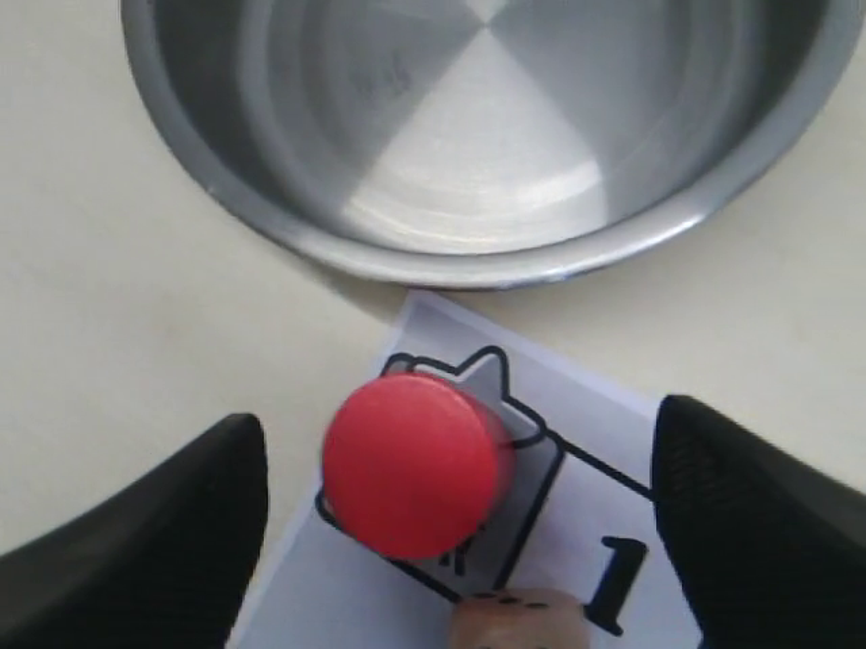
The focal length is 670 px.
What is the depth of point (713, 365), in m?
0.170
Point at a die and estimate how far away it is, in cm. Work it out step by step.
Location: (521, 623)
Opposite edges: (452, 618), (585, 618)
Size in pixels = 585 - 452 = 133 px
Real size ≈ 2.9 cm
Distance = focal length × real size / size in pixels = 670 × 2.9 / 133 = 14.6 cm
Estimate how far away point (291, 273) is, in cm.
19.5
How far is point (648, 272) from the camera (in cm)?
17.7
